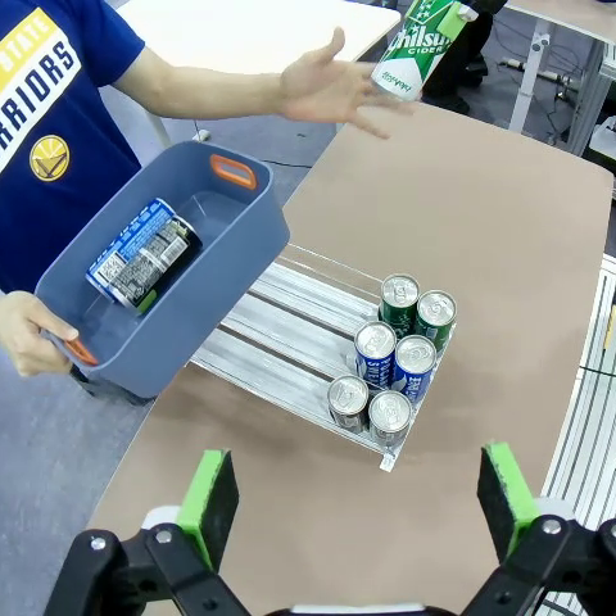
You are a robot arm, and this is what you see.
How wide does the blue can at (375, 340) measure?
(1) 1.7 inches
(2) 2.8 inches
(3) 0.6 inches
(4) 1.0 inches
(1)

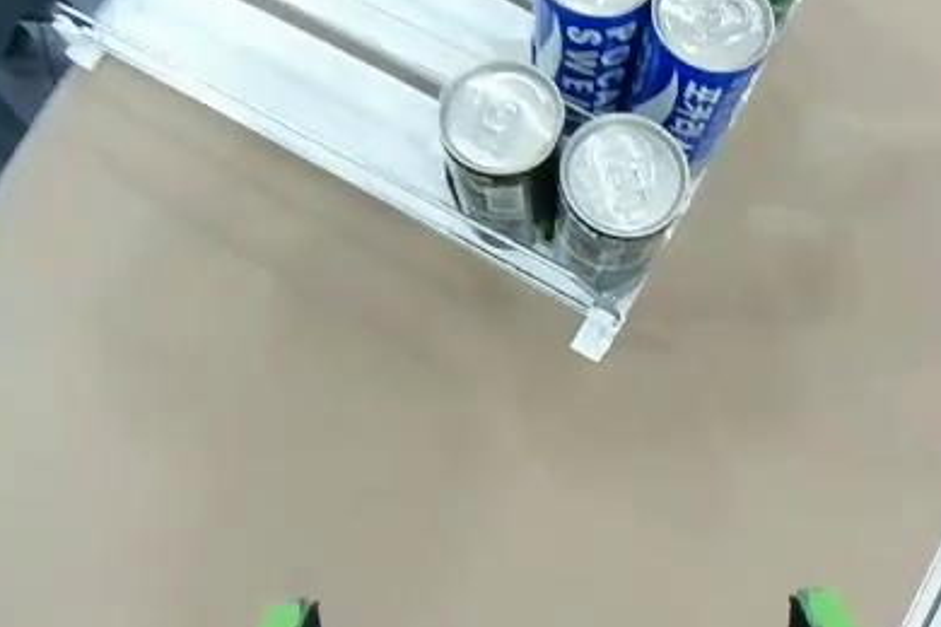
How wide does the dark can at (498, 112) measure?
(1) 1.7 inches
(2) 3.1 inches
(1)

